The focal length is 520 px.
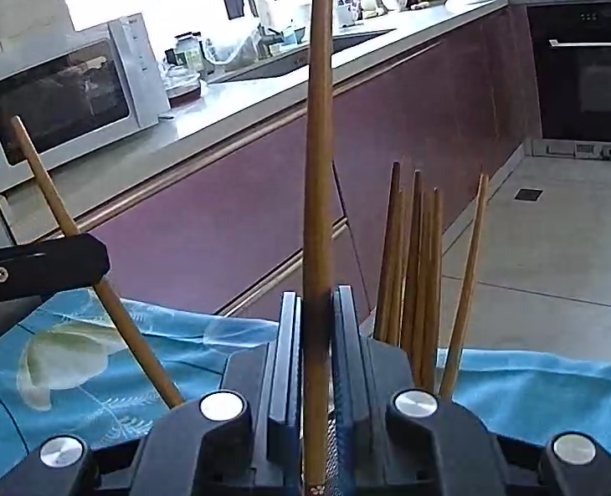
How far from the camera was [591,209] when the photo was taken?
1.808m

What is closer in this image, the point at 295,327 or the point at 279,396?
the point at 279,396

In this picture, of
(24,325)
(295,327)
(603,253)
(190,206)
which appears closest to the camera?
(295,327)

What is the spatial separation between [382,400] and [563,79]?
238.2 cm

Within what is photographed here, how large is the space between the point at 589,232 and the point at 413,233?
1.728 meters

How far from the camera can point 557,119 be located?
2.154 metres

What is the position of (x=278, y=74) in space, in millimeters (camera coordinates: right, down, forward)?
(-84, -527, 1500)

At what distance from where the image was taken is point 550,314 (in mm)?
1411

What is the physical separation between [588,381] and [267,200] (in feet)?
2.868

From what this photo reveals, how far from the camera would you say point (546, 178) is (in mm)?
2101

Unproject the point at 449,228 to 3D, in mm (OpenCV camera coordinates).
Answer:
(526, -63, 1829)

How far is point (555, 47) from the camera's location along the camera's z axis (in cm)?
196.3

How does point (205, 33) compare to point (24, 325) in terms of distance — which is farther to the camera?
point (205, 33)

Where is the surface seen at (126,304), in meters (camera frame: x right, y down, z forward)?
(-0.219, 0.074, 0.608)

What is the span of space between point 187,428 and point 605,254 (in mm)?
1808

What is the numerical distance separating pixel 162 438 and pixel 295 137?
112.3 centimetres

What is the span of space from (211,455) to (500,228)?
196.1 cm

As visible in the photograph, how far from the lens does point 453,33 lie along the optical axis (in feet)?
5.438

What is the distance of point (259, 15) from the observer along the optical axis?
5.316ft

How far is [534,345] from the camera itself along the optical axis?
1.331 meters

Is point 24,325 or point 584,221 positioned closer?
point 24,325

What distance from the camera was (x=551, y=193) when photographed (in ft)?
6.540

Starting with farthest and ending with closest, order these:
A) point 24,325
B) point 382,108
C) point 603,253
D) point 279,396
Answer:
1. point 603,253
2. point 382,108
3. point 24,325
4. point 279,396
